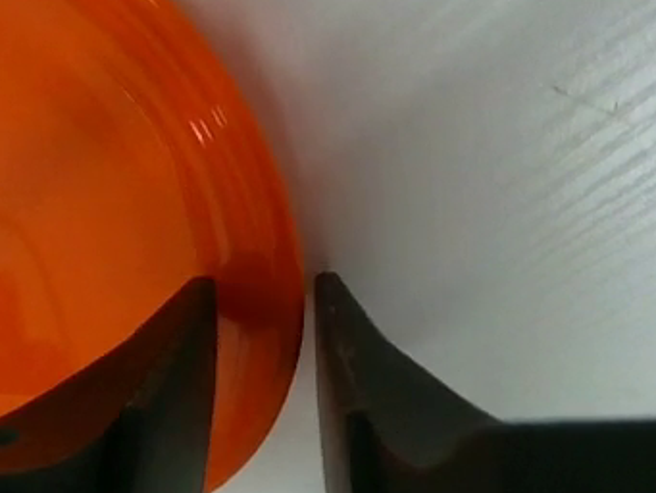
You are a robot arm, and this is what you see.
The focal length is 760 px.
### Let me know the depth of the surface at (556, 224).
About 138 mm.

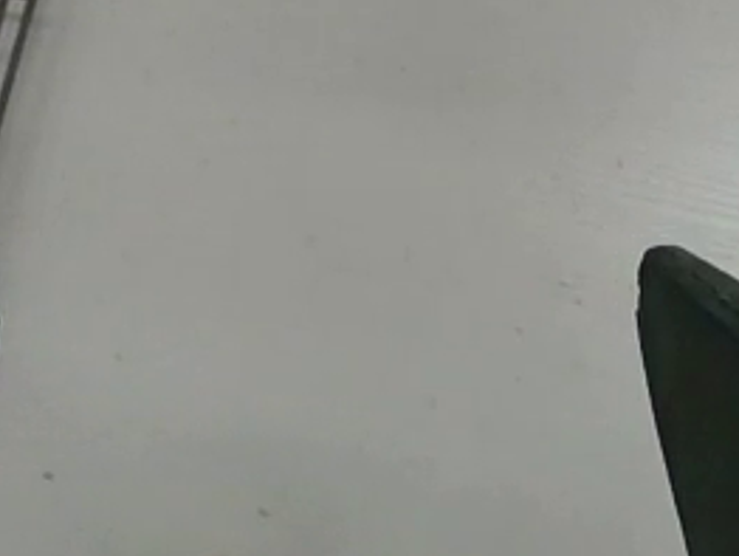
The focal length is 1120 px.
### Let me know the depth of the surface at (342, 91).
About 388 mm.

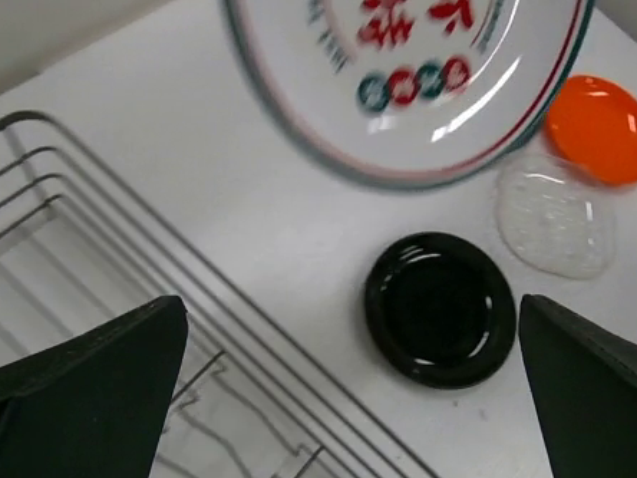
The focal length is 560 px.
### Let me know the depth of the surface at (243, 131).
About 564 mm.

